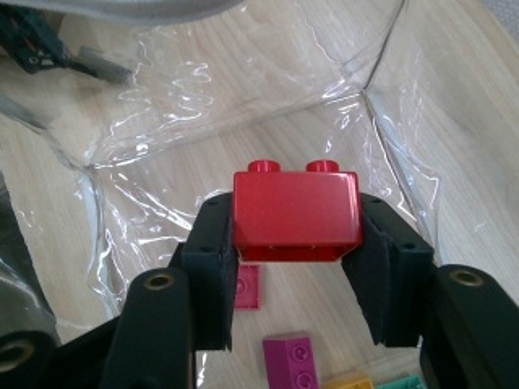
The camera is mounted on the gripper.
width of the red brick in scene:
33 millimeters
